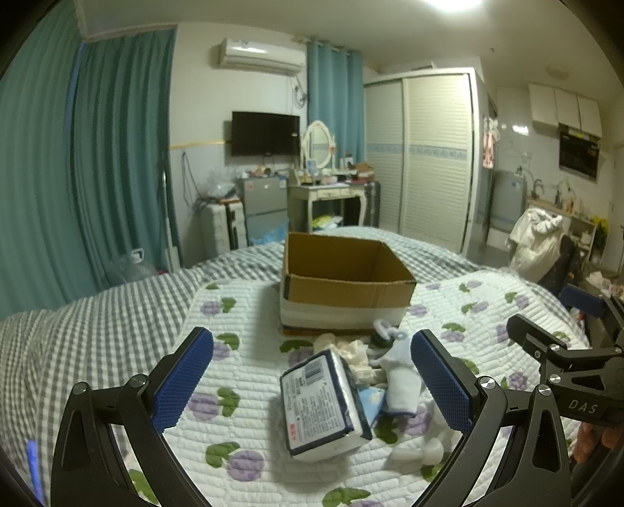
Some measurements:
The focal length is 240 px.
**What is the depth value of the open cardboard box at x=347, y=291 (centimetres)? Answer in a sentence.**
The distance from the camera to the open cardboard box at x=347, y=291 is 35.7 centimetres.

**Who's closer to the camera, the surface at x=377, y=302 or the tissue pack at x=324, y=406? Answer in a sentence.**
Out of the surface at x=377, y=302 and the tissue pack at x=324, y=406, closest to the camera is the tissue pack at x=324, y=406.

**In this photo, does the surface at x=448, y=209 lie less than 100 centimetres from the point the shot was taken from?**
No.

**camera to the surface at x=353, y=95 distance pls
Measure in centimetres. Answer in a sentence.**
The range from the camera to the surface at x=353, y=95 is 239.1 centimetres.

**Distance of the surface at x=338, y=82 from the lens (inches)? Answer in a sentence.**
The range from the camera to the surface at x=338, y=82 is 87.5 inches.

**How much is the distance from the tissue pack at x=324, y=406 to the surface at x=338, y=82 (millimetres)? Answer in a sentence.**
Taking depth into account, the tissue pack at x=324, y=406 and the surface at x=338, y=82 are 3026 millimetres apart.

